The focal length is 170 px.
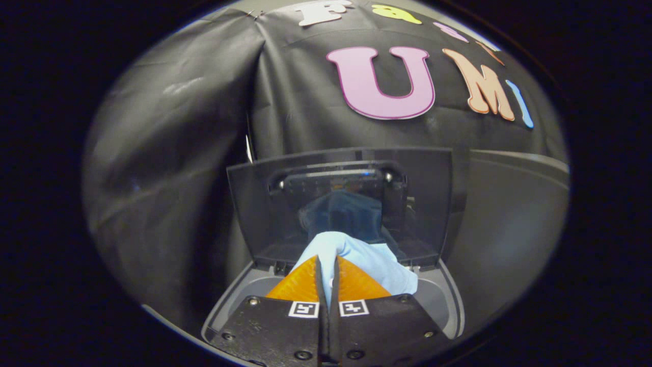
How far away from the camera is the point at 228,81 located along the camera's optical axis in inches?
10.25

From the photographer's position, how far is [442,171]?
193 millimetres

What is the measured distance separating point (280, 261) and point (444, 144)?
0.51 meters

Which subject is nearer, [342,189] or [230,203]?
[342,189]

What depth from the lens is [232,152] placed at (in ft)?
1.11

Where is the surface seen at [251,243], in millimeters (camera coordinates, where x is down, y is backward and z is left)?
(111, -267, 143)

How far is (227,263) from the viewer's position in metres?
0.29

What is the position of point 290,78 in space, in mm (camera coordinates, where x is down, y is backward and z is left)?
(-383, -381, 118)

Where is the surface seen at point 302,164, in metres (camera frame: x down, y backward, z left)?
(-0.039, -0.217, 0.037)

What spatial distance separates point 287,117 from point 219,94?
210mm

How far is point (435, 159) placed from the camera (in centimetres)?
19.0

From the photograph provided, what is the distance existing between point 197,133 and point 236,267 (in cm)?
34.3

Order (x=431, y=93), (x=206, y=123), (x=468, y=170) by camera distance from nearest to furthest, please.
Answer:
(x=206, y=123) → (x=431, y=93) → (x=468, y=170)

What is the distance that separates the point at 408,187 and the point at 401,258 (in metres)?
0.14

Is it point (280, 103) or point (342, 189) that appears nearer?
point (342, 189)

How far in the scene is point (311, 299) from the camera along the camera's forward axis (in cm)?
7.3

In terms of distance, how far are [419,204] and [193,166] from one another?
1.315 feet

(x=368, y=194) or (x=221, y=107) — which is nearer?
(x=368, y=194)

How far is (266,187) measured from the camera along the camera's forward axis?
233mm

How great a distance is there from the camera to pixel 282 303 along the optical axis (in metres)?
0.06

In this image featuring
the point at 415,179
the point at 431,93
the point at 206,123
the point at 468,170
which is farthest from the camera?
the point at 468,170

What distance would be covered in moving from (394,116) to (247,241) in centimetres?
47.1

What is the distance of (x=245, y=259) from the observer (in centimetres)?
31.9
